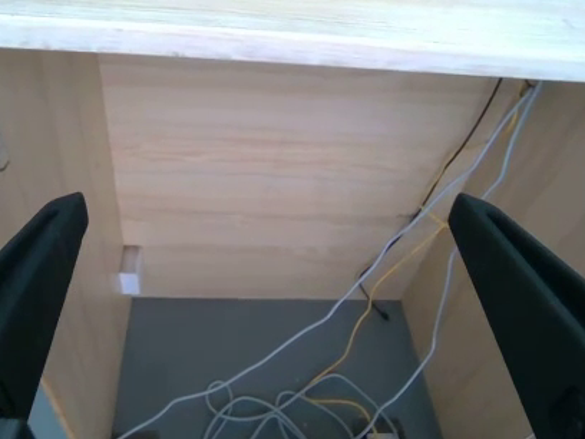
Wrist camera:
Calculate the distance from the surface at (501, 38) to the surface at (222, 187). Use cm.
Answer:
That's roughly 76.4 cm.
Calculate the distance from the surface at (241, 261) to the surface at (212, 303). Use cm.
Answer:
That's roughly 16.1 cm.
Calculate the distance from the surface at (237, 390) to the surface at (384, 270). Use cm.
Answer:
That's roughly 47.5 cm.
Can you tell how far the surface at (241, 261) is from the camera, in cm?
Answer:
That's 119.5 cm.
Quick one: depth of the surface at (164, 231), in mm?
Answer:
The camera is 1083 mm from the surface at (164, 231).
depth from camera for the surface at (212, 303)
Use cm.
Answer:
126.8 cm.
